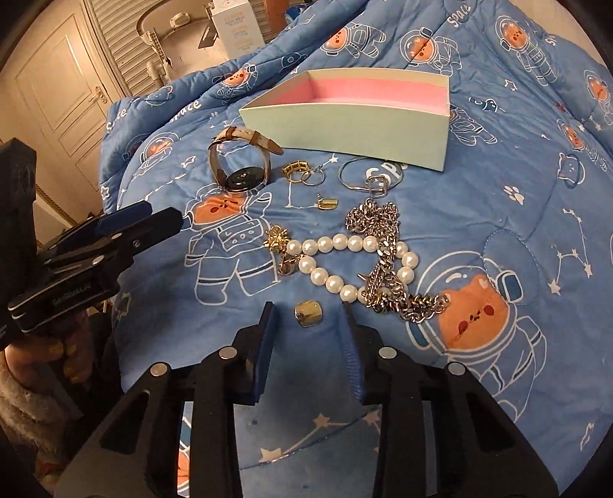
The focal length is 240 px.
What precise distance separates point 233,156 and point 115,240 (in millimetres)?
175

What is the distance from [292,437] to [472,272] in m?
0.129

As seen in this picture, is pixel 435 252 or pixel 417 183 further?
pixel 417 183

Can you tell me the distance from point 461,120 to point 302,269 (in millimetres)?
253

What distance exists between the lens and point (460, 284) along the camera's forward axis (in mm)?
110

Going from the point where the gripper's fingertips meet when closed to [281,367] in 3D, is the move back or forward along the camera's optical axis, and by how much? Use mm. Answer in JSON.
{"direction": "back", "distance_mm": 26}

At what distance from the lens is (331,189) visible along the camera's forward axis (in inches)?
6.86

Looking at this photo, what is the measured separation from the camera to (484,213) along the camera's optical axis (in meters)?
0.130

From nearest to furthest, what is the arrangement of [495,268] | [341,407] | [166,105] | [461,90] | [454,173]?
[341,407] < [495,268] < [454,173] < [461,90] < [166,105]

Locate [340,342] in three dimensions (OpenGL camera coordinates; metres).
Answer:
(0.017, -0.046, -0.107)

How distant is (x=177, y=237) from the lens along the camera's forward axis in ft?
0.568

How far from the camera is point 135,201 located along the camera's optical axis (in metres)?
0.232

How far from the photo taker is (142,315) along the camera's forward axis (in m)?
0.133

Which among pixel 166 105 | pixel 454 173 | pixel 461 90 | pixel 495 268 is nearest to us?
pixel 495 268

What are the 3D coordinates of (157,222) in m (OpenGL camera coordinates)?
(-0.091, 0.015, -0.123)

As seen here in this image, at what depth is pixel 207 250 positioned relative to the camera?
0.156 meters

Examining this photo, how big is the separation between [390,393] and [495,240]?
0.127m

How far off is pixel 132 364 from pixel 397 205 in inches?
8.45

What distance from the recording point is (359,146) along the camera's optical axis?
0.596ft

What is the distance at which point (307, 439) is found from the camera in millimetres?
80

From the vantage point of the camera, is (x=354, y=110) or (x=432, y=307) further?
(x=354, y=110)

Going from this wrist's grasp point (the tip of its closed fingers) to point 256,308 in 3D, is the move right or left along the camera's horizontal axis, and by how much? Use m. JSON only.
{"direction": "left", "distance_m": 0.028}

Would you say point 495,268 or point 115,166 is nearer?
point 495,268

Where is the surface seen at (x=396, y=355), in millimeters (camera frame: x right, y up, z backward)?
(32, -38, -73)

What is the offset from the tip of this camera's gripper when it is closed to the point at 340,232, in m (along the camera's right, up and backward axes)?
(0.020, 0.046, -0.017)

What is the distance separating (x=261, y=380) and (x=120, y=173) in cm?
48.0

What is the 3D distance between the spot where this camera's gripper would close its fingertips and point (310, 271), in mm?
23
